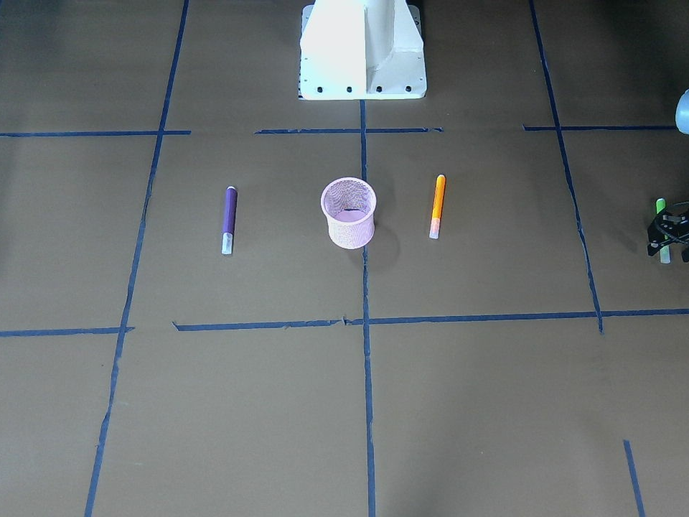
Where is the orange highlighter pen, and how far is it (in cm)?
(440, 184), 94.5 cm
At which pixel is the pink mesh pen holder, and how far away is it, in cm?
(348, 203), 91.1 cm
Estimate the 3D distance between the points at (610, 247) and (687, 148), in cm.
30.4
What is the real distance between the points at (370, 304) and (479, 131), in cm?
43.3
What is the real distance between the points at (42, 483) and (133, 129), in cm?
63.3
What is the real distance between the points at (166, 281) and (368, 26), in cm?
59.4
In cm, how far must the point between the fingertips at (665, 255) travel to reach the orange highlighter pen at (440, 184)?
42.9
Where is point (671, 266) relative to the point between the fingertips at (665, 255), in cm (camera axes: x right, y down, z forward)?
1.5, 1.8, 0.8
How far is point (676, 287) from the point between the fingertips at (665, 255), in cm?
5.9
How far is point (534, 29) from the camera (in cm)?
113.5
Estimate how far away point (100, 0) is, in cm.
111.8
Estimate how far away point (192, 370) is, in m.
0.790
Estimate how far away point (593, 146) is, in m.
1.012
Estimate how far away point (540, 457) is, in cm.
75.8
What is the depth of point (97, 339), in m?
0.805
